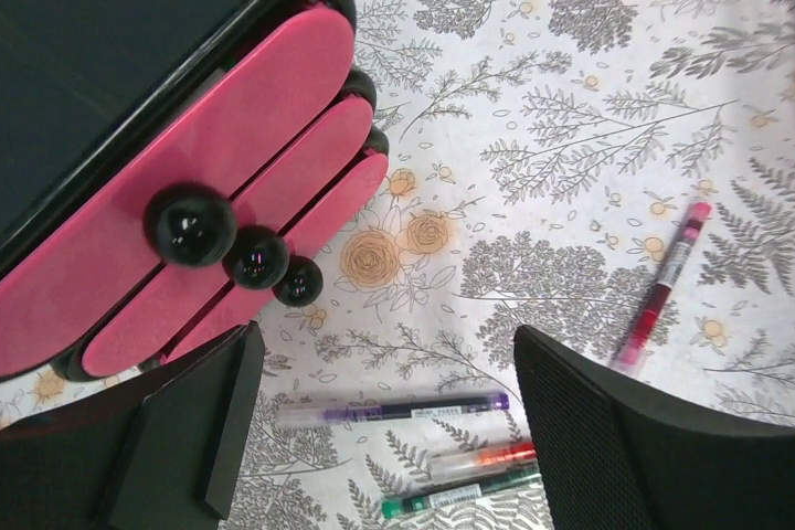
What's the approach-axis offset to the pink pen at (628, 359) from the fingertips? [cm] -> 5.6 cm
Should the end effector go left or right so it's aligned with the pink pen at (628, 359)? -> right
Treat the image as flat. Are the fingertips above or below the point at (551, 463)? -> above
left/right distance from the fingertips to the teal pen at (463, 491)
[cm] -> right: 4.3 cm
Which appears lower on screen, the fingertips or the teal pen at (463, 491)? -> the teal pen at (463, 491)
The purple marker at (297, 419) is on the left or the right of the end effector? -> left
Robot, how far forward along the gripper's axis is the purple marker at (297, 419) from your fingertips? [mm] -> 35 mm
